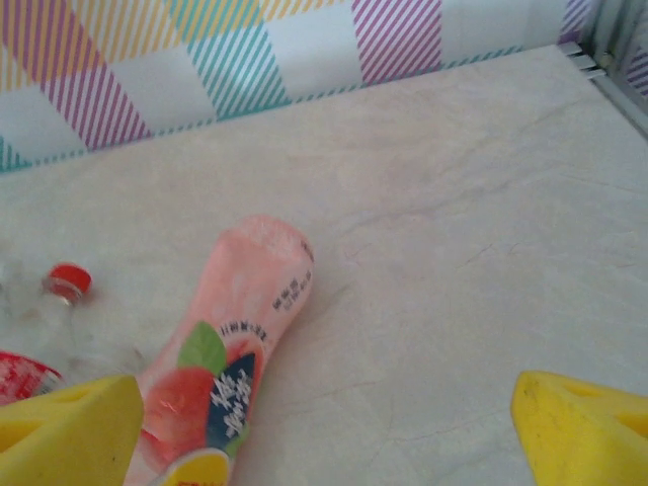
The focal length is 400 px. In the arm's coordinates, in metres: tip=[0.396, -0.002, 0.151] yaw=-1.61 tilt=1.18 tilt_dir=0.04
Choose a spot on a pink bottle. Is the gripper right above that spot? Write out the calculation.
Pink bottle: pixel (238, 354)
Going straight down, the gripper lands: below the picture
Error right in the picture ≈ -0.063 m
Error up in the picture ≈ 0.058 m
Picture right, in the arm's axes = (cos(yaw), sin(yaw)) = (cos(-1.61), sin(-1.61)) = (-0.039, -0.999)
Picture up, in the arm's axes = (-sin(yaw), cos(yaw)) = (0.999, -0.039)
Move = error right * picture right + error up * picture up = -0.063 * (-0.039, -0.999) + 0.058 * (0.999, -0.039) = (0.060, 0.061) m
New position = tip + move = (0.396, -0.002) + (0.060, 0.061) = (0.456, 0.059) m
Distance to move = sqrt(0.060^2 + 0.061^2) = 0.086 m
Lined up (within 0.02 m)? 0.086 >= 0.02, so no
